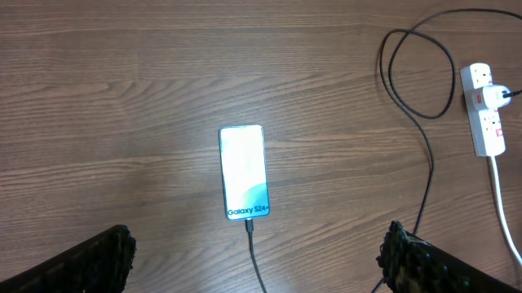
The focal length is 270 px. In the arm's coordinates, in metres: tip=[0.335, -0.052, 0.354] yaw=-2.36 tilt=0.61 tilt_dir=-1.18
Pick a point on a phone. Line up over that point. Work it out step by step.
Phone: at (241, 142)
Spot straight below the gripper: (205, 187)
Offset right in the picture ≈ 0.058 m
Offset up in the picture ≈ 0.079 m
Picture right, in the arm's axes = (cos(yaw), sin(yaw)) = (cos(-2.36), sin(-2.36)) = (-0.710, -0.704)
Picture up, in the arm's axes = (-sin(yaw), cos(yaw)) = (0.704, -0.710)
Move = offset right × picture right + offset up × picture up = 0.058 × (-0.710, -0.704) + 0.079 × (0.704, -0.710) = (0.014, -0.097) m
New position = tip + move = (0.335, -0.052) + (0.014, -0.097) = (0.349, -0.149) m
Distance to move = √(0.014² + (-0.097)²) = 0.098 m
Lined up before moving (within 0.02 m)? 0.098 ≥ 0.02, so no
